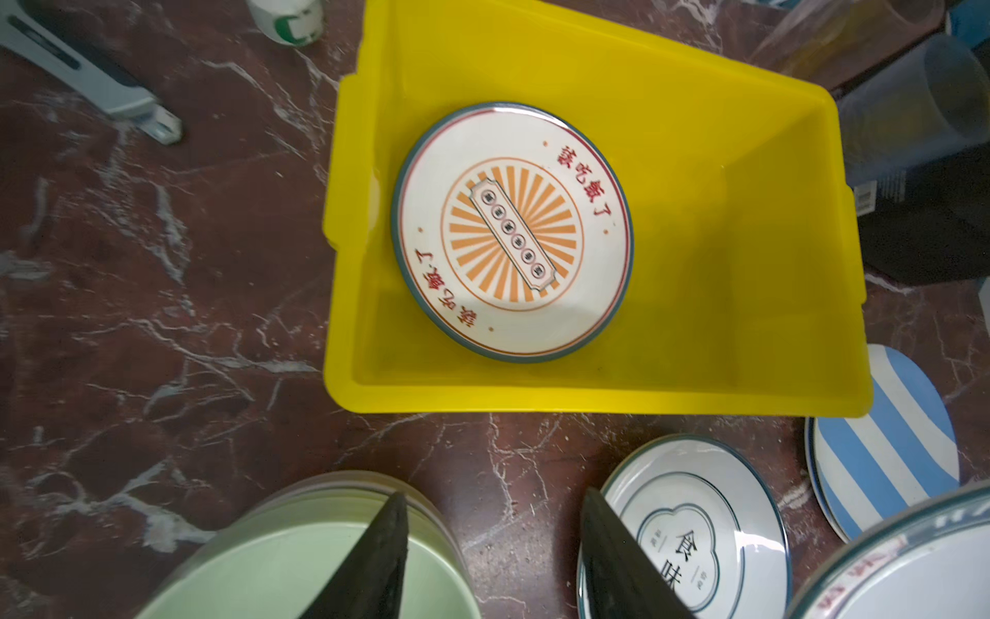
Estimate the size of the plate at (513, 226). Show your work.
Actual size ≈ 19.6 cm
Edge pixels: (512, 103), (512, 361)
Apparent size = 361 - 103 = 258 px
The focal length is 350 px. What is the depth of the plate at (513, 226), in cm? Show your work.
Distance from the camera = focal length * actual size / apparent size = 350 * 19.6 / 258 = 26.6 cm
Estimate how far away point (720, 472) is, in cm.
30.9
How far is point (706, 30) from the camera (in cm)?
40.1
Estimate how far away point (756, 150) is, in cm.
33.4
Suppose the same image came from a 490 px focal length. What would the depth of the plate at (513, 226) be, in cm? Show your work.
Distance from the camera = focal length * actual size / apparent size = 490 * 19.6 / 258 = 37.2 cm
